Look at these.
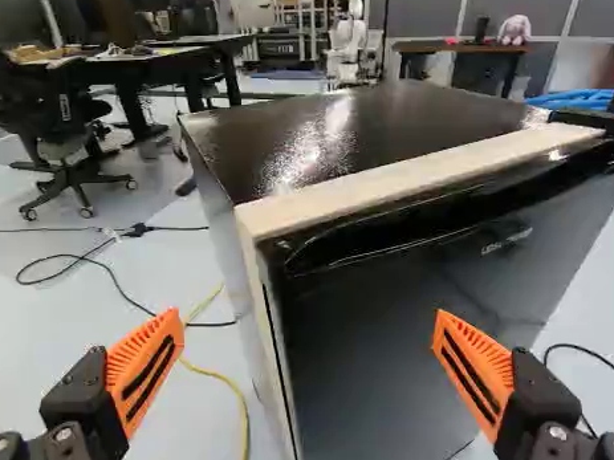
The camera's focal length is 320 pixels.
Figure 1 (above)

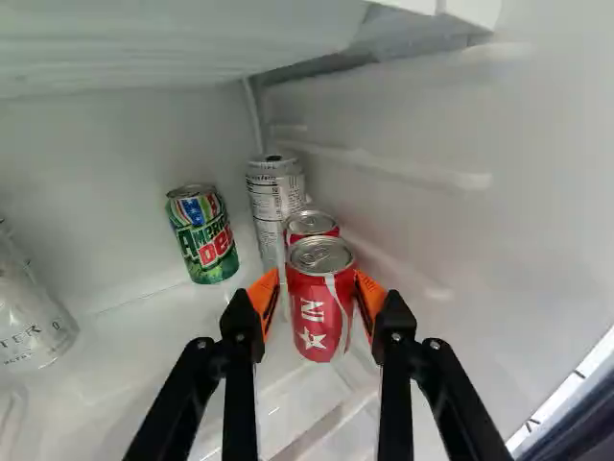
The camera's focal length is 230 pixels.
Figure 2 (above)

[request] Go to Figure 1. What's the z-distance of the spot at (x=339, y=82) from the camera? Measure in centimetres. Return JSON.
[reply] {"value_cm": 299.4}
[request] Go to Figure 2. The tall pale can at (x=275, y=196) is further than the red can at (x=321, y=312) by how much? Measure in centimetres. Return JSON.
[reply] {"value_cm": 6.9}
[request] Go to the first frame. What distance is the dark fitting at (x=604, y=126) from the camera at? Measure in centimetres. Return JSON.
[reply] {"value_cm": 36.4}
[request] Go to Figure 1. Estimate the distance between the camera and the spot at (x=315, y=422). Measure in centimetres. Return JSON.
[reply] {"value_cm": 33.0}
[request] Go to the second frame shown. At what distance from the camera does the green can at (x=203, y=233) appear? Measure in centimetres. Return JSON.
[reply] {"value_cm": 26.5}
